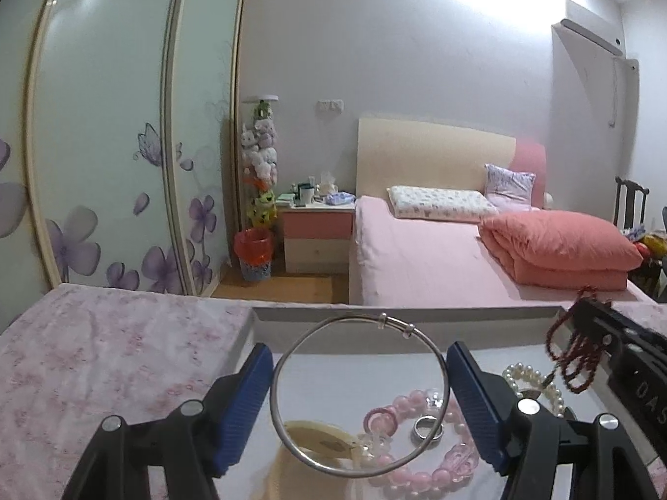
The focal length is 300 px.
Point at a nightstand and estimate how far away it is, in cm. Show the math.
Position in the image: (317, 230)
Endpoints: (315, 273), (316, 202)
Span in the image = sqrt((316 - 315)^2 + (273 - 202)^2) = 71 px
Real span: about 46.3 cm
Depth = focal length * real span / span in the image = 300 * 46.3 / 71 = 195.6 cm
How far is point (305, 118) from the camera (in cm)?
187.5
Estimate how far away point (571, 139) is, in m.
1.92
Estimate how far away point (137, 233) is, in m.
0.99
